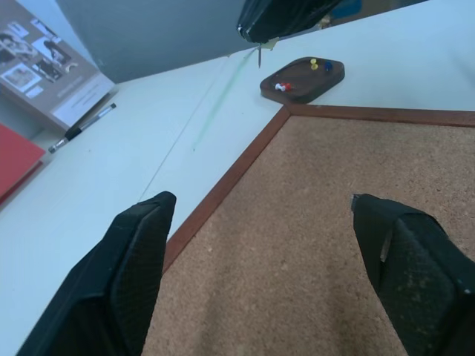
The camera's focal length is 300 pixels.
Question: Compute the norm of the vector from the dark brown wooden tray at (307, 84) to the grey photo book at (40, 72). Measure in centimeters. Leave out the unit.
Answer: 59.0

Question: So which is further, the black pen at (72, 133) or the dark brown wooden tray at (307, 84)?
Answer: black pen

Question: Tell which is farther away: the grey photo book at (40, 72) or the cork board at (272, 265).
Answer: grey photo book

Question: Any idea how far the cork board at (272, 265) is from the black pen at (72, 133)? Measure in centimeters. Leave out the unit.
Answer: 56.7

